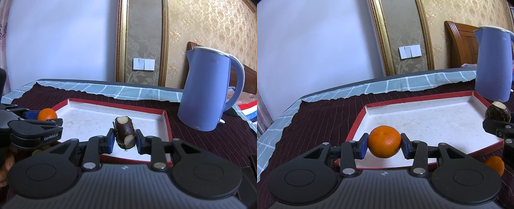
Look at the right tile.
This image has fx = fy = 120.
Which one is closer up, the spot at 397,193 or the orange located at 384,141?
The spot at 397,193 is the nearer one.
Which one is closer up, the spot at 460,142 or the spot at 333,181?
The spot at 333,181 is the nearer one.
Checking: how far is the spot at 417,52 from my camera right now?
Estimated at 813 mm.
For this image, determine the depth of the spot at 394,40.
754 mm from the camera.
Find the distance between the spot at 396,62 and the camera.
Roughly 823 mm.
Looking at this photo, what's the depth of the spot at 430,37?
Close to 828 mm.
If you stretched a string from the orange located at 384,141 straight to the spot at 417,52, how long would it be?
Somewhere around 853 mm.
